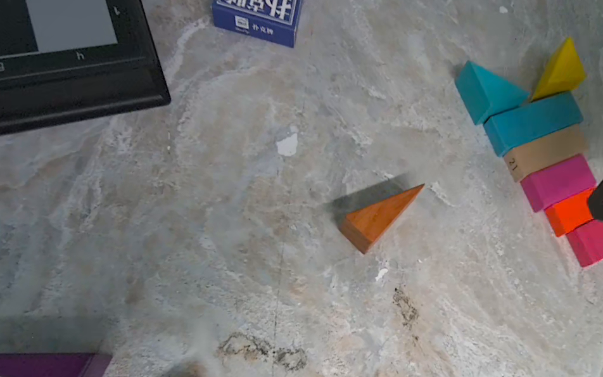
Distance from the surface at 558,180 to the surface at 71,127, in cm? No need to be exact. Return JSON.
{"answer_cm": 35}
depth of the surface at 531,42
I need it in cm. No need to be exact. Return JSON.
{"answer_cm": 38}
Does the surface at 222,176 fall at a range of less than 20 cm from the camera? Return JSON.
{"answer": false}
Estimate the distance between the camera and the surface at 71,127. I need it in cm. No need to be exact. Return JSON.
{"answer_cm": 32}
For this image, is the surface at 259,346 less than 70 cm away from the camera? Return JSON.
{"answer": true}
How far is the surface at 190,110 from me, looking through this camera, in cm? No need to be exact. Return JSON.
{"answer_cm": 33}
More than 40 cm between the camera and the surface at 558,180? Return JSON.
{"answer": false}
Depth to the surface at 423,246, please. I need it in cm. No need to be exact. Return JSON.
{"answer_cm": 31}
